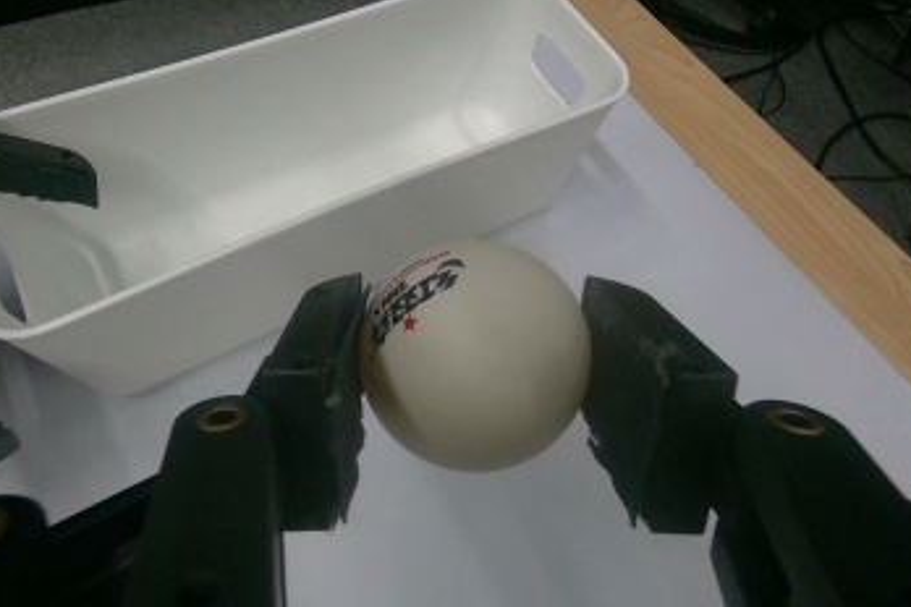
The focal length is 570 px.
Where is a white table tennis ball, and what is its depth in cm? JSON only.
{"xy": [475, 333], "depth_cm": 8.4}
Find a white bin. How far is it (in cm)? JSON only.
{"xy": [359, 139], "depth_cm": 33.6}
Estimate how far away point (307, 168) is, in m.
0.328
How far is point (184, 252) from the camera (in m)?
0.306
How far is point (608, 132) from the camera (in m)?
0.367
